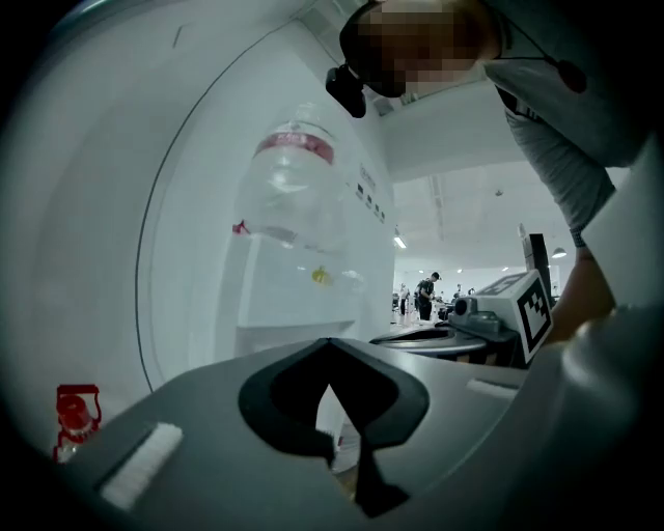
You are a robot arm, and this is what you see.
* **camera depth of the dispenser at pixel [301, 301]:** 8 in.
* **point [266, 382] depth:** 2 in.
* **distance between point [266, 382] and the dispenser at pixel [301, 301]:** 6 in.
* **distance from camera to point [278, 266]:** 7 in.
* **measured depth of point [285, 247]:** 8 in.
